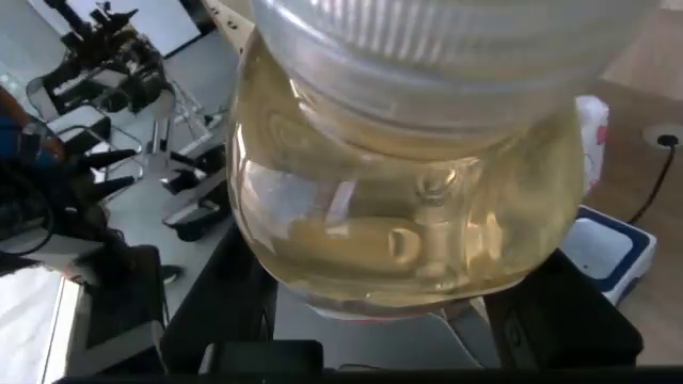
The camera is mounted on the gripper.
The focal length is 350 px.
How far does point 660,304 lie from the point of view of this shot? approx. 0.394 meters
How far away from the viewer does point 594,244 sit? approx. 0.415 meters
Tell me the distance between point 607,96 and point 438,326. approx. 0.863 meters
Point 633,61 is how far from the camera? approx. 0.595 meters
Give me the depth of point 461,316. approx. 1.175 meters
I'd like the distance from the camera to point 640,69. approx. 0.592 meters
